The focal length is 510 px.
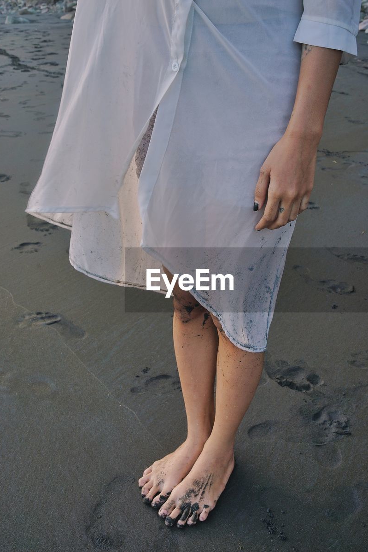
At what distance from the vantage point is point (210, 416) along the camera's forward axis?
54.8 inches

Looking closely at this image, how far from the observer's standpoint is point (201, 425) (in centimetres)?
138

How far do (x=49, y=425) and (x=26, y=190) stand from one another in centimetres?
176

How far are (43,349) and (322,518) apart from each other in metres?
1.08

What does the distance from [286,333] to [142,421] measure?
68cm

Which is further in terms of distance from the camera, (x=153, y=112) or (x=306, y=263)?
(x=306, y=263)

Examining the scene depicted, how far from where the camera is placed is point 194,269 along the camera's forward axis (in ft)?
3.55

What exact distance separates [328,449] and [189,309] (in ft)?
2.02

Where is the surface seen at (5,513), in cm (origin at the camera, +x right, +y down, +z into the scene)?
(-45, 60, 128)

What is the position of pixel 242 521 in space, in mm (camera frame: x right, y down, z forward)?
(147, 623, 1283)

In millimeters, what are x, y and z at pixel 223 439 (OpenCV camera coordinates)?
(103, 423, 1312)

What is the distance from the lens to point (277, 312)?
6.74 feet

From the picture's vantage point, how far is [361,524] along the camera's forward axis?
4.12 feet

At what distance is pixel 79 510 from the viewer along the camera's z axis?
1296 mm

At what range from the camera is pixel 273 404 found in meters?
1.61

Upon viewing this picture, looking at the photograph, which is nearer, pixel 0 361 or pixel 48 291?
pixel 0 361

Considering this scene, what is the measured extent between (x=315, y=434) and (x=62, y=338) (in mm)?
956

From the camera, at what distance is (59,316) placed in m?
2.01

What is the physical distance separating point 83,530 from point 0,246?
156 cm

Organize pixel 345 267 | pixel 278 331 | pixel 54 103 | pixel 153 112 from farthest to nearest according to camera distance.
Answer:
1. pixel 54 103
2. pixel 345 267
3. pixel 278 331
4. pixel 153 112

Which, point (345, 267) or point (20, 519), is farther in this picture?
point (345, 267)

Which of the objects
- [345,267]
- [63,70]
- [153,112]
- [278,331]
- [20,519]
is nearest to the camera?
[153,112]

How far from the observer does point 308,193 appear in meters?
0.99
